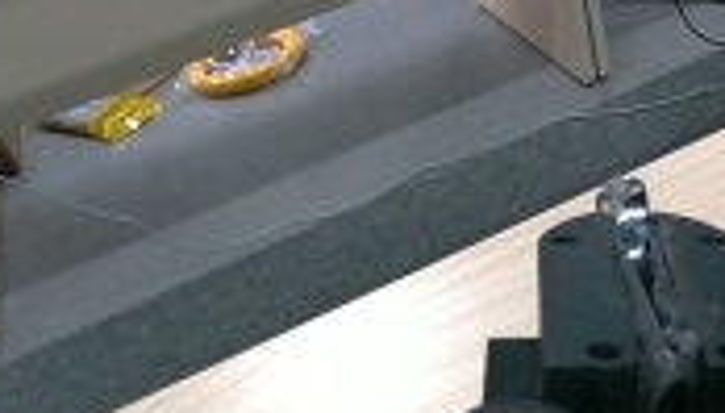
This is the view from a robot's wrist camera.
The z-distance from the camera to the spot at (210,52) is 59in.
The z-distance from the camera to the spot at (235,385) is 15in.
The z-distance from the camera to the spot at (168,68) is 60in.
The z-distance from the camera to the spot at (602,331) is 3in.
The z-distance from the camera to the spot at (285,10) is 59in.
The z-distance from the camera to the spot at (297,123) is 77in.
